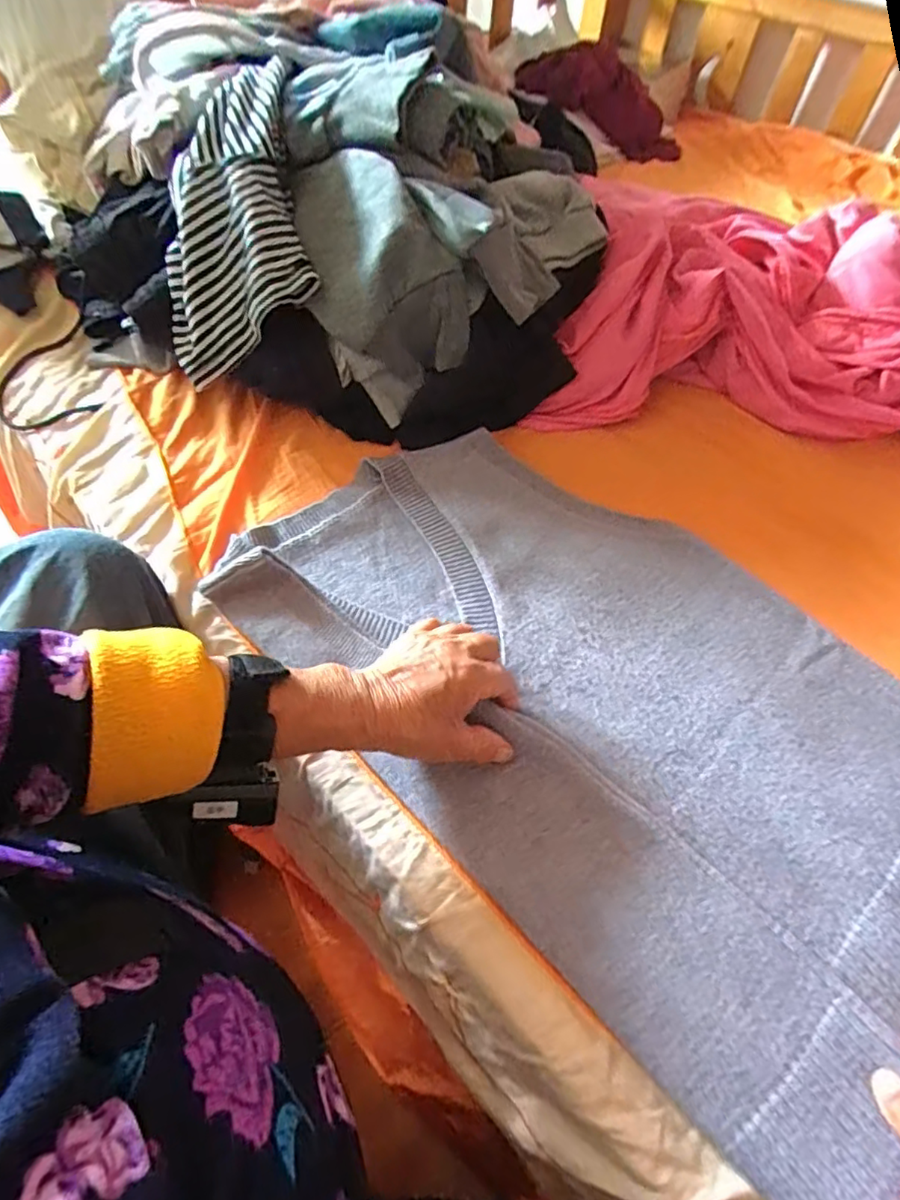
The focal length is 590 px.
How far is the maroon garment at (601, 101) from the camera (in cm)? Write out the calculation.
Edges: (525, 61), (676, 159)
Real span ≈ 33.3 cm
Span in the image = √((676 − 525)² + (159 − 61)²) = 180 px
Distance from the camera = focal length × real span / span in the image = 590 × 33.3 / 180 = 109.2 cm
